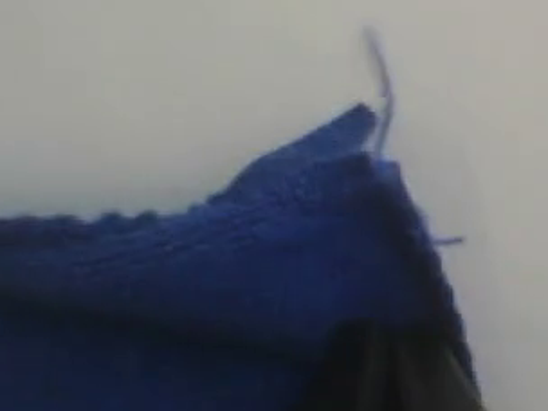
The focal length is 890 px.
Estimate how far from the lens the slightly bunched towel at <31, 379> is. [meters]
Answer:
About 0.121 m
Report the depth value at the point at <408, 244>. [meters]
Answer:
About 0.113 m
